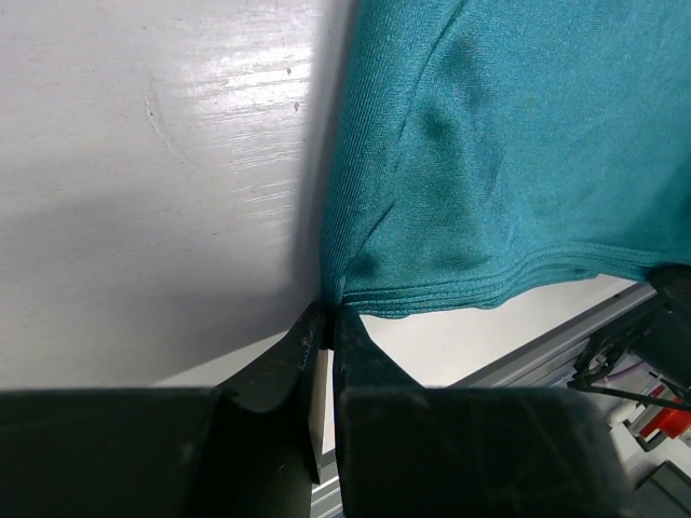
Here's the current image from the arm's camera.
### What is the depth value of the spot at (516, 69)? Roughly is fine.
5 in

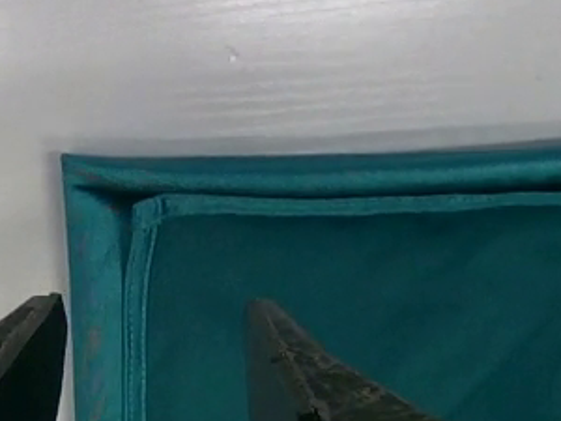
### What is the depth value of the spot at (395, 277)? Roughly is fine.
11 in

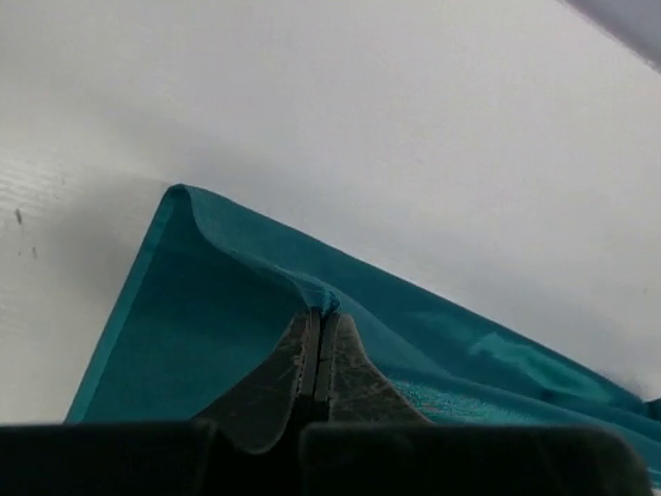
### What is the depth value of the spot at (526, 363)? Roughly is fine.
16 in

